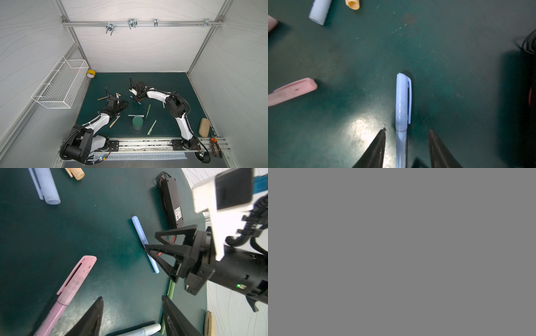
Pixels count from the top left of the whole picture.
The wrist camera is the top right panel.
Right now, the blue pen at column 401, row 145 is 1.9 cm from the gripper tips.
